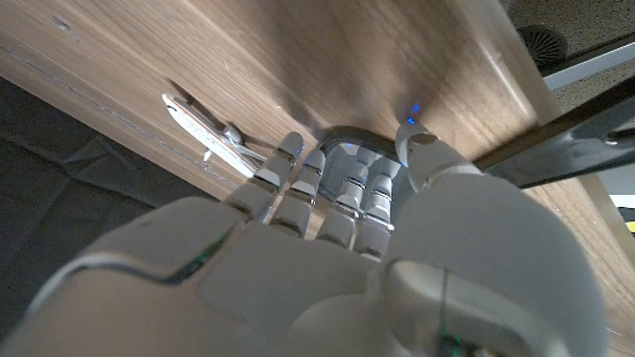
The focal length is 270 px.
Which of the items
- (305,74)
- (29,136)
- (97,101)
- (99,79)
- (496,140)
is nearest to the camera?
(496,140)

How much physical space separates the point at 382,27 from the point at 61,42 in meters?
0.256

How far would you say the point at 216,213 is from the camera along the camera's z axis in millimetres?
74

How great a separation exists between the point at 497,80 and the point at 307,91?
0.082 metres

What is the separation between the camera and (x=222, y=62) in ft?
0.480

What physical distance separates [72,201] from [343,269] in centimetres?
74.6

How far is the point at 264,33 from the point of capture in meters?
0.115

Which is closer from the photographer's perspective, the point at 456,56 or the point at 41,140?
the point at 456,56

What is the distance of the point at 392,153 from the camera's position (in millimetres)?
130

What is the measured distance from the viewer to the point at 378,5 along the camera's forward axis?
0.082 meters

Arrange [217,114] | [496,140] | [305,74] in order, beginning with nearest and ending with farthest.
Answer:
[496,140], [305,74], [217,114]

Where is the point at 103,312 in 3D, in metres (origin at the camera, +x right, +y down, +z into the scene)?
(-0.038, 0.022, 0.053)

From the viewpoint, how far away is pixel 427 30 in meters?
0.080

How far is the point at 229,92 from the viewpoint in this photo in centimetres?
16.9

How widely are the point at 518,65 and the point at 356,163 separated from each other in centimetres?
8.3

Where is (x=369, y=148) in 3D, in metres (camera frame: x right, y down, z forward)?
(0.027, -0.014, 0.135)

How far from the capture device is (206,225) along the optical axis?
0.230 feet

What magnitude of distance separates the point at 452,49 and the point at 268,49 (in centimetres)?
7.7

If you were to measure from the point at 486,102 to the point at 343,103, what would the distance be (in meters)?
0.061

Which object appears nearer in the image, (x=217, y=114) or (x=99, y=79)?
(x=217, y=114)

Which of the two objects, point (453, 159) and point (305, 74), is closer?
point (453, 159)

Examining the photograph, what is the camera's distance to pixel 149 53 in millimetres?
174

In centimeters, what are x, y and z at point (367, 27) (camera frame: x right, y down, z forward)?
(1.7, -4.7, 9.0)
